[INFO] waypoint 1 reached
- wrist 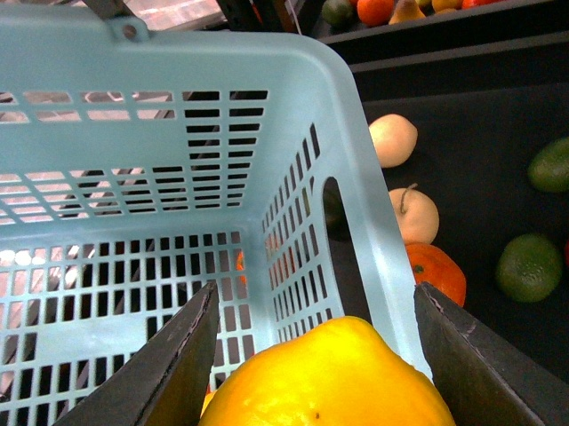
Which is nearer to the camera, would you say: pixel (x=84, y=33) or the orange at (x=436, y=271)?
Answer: pixel (x=84, y=33)
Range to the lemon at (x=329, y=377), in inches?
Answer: 2.8
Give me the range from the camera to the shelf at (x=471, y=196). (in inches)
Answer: 20.2
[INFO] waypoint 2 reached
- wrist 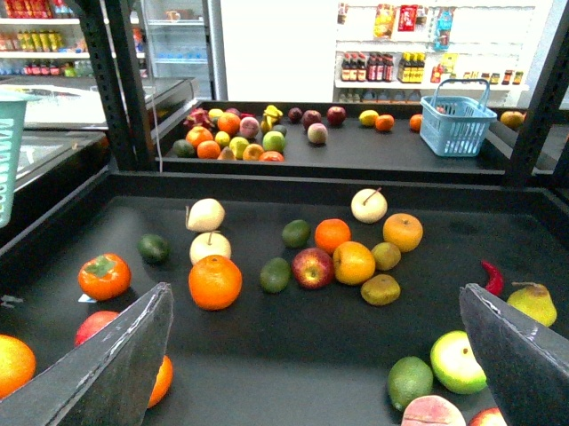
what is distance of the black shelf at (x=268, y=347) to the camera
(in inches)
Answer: 23.3
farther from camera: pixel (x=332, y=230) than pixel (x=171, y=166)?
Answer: No
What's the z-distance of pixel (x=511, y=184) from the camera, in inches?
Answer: 41.7
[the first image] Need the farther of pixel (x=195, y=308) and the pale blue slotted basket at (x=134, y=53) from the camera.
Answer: pale blue slotted basket at (x=134, y=53)
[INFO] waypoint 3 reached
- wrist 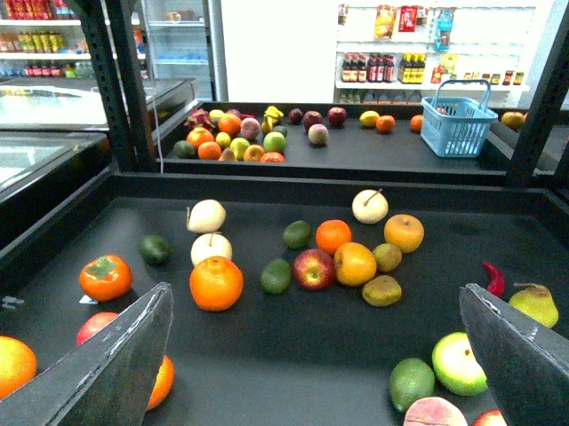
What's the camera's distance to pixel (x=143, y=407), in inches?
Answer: 3.3
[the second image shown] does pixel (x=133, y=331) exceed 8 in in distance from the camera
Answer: No
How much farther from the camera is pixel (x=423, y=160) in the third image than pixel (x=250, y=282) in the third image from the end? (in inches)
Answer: 46.8
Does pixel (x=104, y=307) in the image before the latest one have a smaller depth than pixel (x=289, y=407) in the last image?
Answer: No
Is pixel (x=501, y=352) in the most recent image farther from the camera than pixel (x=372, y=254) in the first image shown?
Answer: No
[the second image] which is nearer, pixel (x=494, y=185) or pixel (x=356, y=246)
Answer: pixel (x=356, y=246)
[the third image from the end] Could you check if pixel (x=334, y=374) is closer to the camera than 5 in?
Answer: Yes
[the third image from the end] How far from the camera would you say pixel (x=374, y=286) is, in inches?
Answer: 6.7
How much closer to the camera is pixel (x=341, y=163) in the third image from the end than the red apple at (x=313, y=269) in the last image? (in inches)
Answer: 19.3
